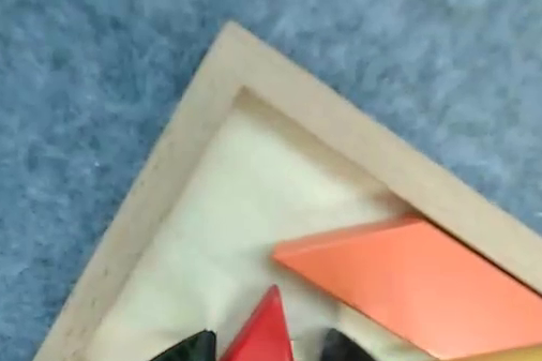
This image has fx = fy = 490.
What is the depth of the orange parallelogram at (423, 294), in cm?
12.4
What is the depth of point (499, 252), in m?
0.120
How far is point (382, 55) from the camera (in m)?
0.114
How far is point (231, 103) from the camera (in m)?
0.117
